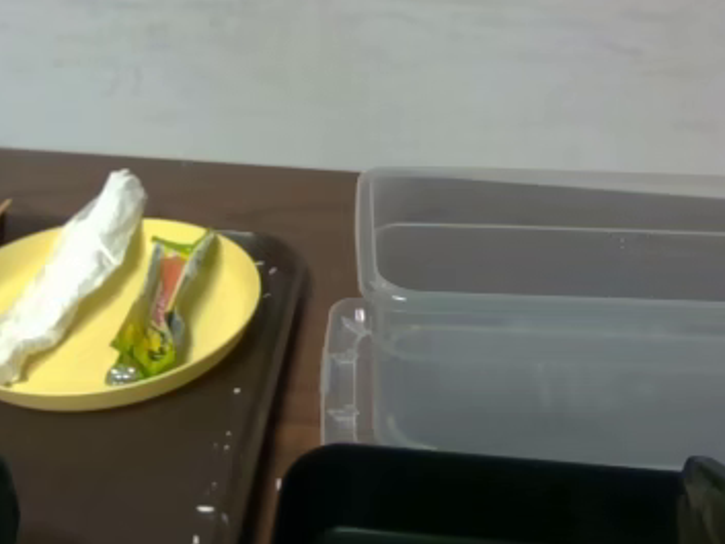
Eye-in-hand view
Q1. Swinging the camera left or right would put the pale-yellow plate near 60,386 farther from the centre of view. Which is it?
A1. right

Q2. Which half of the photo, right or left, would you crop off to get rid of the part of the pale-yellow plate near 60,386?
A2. left

